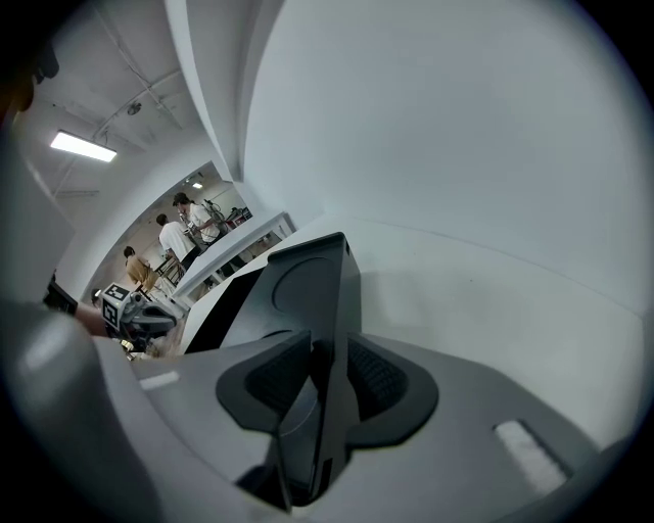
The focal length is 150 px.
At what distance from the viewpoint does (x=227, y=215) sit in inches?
149.20

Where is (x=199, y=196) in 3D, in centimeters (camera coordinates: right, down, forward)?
(-360.7, -175.5, 339.9)

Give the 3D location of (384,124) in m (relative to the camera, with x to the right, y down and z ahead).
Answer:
(0.086, -0.207, 0.184)

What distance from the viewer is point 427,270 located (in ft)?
0.652

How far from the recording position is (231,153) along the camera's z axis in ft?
3.652

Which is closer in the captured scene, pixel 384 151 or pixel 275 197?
pixel 384 151

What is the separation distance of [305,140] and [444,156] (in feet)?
1.191

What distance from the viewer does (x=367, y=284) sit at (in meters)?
0.228

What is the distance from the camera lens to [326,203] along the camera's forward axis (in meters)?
0.514

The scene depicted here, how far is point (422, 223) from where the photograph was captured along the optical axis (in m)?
0.255

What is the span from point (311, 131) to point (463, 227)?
1.285ft

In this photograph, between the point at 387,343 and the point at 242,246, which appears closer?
the point at 387,343

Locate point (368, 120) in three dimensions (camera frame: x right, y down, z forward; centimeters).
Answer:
(6.5, -22.8, 19.8)

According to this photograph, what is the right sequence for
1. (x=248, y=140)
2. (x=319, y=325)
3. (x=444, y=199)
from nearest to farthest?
1. (x=319, y=325)
2. (x=444, y=199)
3. (x=248, y=140)

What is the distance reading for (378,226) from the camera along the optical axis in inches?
13.50

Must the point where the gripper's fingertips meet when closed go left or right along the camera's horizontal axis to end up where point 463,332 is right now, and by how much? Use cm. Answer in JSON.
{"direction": "right", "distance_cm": 14.5}

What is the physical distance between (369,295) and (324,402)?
150 mm

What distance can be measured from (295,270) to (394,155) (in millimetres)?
236

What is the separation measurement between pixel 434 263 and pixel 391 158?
18.3cm

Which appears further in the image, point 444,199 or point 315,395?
point 444,199

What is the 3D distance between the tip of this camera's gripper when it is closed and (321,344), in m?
0.014

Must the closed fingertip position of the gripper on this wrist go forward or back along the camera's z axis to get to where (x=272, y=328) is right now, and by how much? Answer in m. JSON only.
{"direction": "forward", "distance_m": 0.025}

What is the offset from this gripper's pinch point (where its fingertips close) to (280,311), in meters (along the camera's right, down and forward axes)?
(-0.040, -0.003, 0.035)

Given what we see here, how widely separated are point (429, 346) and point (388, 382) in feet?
0.330

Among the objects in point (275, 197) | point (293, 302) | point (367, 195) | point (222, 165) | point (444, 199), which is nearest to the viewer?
point (293, 302)

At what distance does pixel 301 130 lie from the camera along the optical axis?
0.341 meters

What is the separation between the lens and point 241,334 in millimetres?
135
